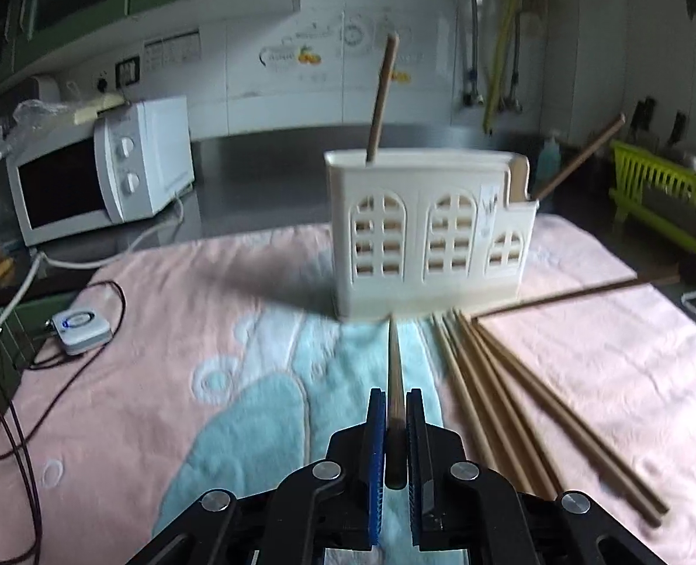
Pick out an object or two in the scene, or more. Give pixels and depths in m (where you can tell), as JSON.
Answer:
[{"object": "white microwave", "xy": [103, 188], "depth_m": 0.604}, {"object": "cream utensil holder", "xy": [430, 241], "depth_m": 0.295}, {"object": "wooden chopstick", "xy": [393, 375]}]

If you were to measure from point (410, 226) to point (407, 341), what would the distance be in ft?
0.318

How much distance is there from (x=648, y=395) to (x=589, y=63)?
105.4 cm

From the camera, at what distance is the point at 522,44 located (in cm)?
85.5

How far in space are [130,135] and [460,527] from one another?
2.550 feet

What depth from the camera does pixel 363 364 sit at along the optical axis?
0.281 m

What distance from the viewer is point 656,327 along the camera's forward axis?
288 mm

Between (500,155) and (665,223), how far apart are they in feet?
1.652

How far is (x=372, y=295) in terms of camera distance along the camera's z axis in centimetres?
31.8

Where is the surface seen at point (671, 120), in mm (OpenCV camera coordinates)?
(900, -506, 640)

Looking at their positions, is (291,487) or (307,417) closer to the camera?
(291,487)

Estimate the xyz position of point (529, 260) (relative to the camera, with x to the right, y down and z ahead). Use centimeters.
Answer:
(23.7, -3.2, 43.1)

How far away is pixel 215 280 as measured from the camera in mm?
412

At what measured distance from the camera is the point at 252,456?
0.686ft

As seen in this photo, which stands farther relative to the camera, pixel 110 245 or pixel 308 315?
pixel 110 245

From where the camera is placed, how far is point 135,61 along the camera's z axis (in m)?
0.773

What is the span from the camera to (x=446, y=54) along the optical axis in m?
0.891

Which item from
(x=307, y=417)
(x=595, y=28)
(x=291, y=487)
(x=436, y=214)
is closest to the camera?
(x=291, y=487)
